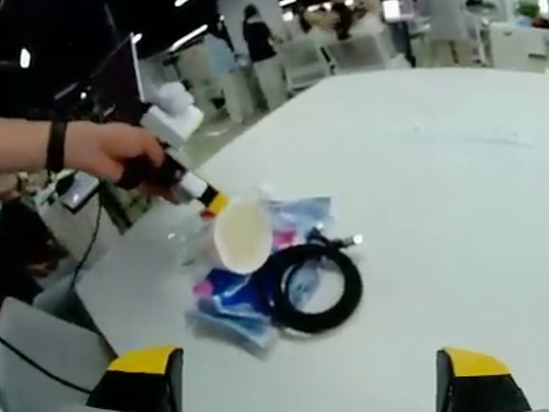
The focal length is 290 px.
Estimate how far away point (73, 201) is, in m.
0.454
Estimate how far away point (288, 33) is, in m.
2.703
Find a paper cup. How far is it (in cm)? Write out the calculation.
Location: (238, 234)
Endpoints: (235, 271), (242, 200)
Size in the image = √((242 − 235)² + (271 − 200)²) = 71 px
Actual size ≈ 7.3 cm
Distance = focal length × actual size / size in the image = 290 × 7.3 / 71 = 29.8 cm
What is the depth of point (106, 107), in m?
0.644
